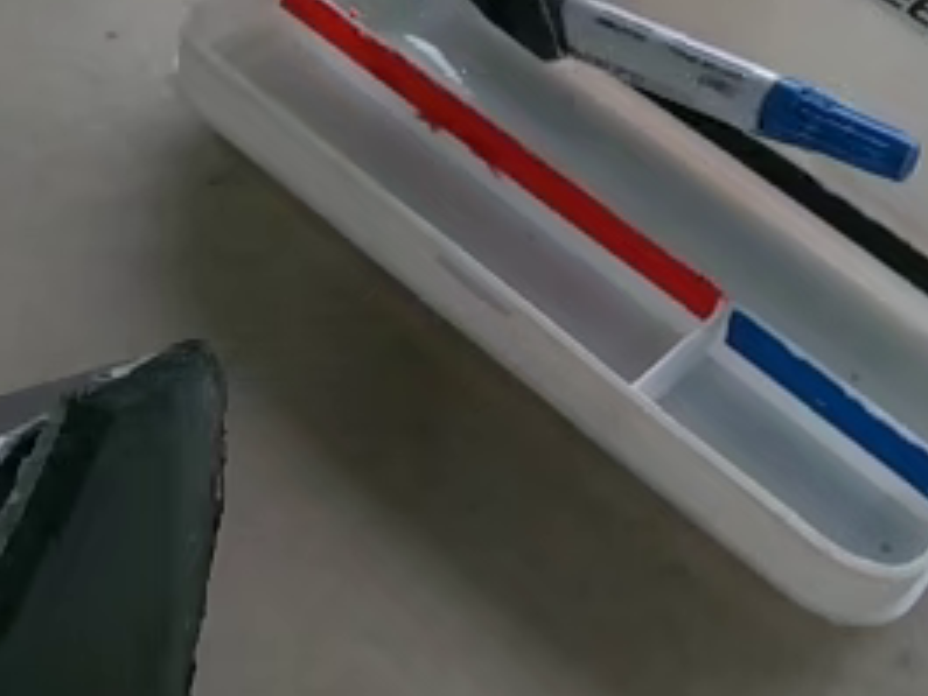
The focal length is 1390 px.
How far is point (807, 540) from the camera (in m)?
0.244
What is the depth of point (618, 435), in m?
0.262
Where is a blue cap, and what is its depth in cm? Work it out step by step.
Position in the image: (803, 117)
Opposite edges: (766, 104), (918, 156)
Apparent span = sqrt((918 - 766)**2 + (156 - 104)**2) = 161 px
Actual span ~ 3.1 cm
Distance from the camera = focal length * actual span / apparent span = 1390 * 3.1 / 161 = 26.8 cm
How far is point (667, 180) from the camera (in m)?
0.313
